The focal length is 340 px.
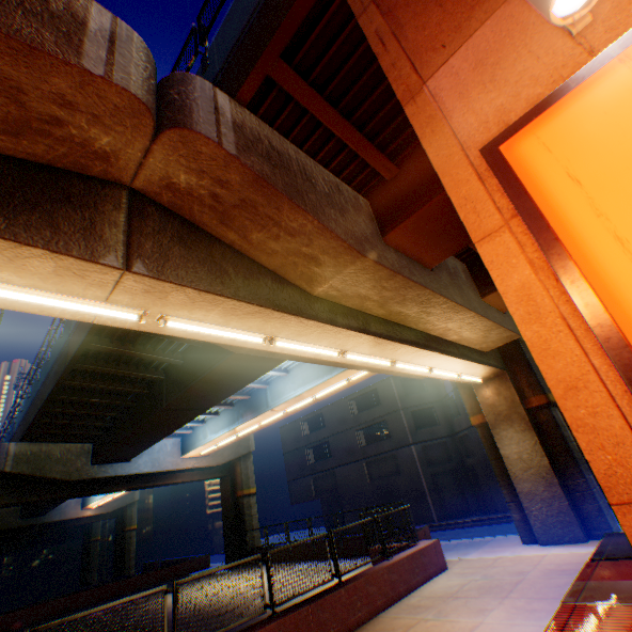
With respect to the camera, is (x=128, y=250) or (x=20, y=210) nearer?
(x=20, y=210)

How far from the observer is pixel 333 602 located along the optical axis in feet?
27.6

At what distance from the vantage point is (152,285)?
4.88 m

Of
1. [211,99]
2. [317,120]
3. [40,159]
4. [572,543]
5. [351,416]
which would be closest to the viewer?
[40,159]

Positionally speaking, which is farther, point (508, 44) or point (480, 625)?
point (480, 625)

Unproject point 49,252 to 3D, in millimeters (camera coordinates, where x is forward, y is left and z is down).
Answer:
(4003, 3081, -731)

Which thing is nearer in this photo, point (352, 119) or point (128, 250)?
point (128, 250)

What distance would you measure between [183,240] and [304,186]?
7.39 ft

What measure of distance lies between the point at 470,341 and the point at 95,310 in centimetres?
1101

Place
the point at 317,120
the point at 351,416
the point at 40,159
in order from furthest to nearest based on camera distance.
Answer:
1. the point at 351,416
2. the point at 317,120
3. the point at 40,159

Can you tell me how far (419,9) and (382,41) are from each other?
0.37 meters

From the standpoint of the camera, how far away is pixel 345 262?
6421 millimetres

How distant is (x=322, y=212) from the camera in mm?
6003

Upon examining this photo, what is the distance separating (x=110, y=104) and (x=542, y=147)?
4544 millimetres

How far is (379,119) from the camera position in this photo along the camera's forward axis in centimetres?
668

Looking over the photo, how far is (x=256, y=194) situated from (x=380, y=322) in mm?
4624

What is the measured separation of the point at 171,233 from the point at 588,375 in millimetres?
5372

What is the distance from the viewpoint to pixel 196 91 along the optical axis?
5.13m

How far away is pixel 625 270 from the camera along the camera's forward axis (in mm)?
1486

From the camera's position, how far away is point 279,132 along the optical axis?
678cm

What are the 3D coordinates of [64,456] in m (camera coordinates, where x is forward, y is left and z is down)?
(19.41, 14.35, 8.03)

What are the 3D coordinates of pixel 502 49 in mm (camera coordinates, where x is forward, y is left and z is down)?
(2350, -1259, -1798)

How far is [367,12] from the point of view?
3.52 meters
